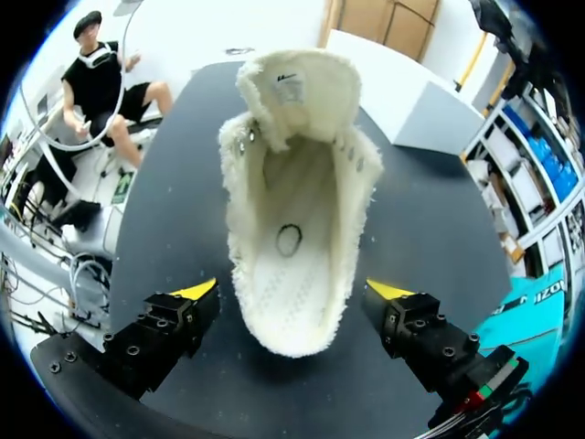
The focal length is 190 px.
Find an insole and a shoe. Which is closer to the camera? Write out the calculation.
Insole: at (291, 288), depth: about 14.3 cm
Shoe: at (302, 169), depth: about 21.0 cm
Comparison: 14.3 < 21.0
Closer: insole
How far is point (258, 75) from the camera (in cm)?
9.8
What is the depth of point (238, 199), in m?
0.104
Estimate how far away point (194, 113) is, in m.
0.263
